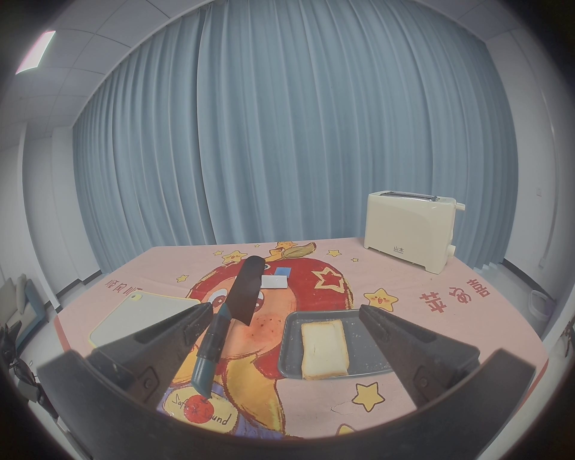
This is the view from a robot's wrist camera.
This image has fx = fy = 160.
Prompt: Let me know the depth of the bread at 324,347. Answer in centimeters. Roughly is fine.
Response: 16 cm

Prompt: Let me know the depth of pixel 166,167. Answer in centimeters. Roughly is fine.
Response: 100 cm

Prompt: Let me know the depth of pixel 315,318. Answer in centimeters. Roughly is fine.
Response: 23 cm

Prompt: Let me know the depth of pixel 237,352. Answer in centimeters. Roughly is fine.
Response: 18 cm

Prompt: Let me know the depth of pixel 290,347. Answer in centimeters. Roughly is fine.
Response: 18 cm

